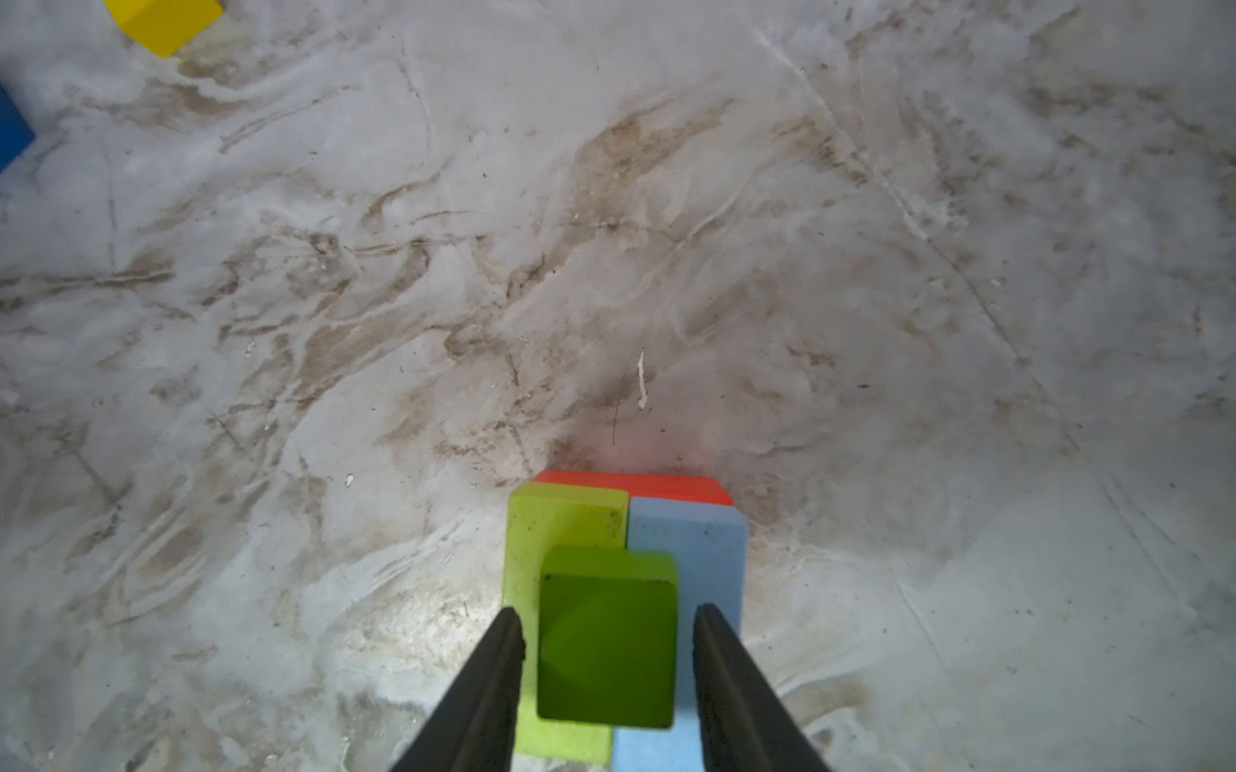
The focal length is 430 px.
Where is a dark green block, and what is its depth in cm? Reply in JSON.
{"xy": [607, 590], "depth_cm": 8.8}
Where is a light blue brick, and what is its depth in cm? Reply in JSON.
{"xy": [697, 532], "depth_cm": 10.4}
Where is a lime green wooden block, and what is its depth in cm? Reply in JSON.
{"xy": [555, 516], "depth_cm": 10.7}
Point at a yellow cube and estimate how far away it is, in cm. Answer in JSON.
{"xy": [174, 25], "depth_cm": 15.6}
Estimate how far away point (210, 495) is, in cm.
16.1
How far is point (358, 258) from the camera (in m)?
0.157
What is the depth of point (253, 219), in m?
0.160
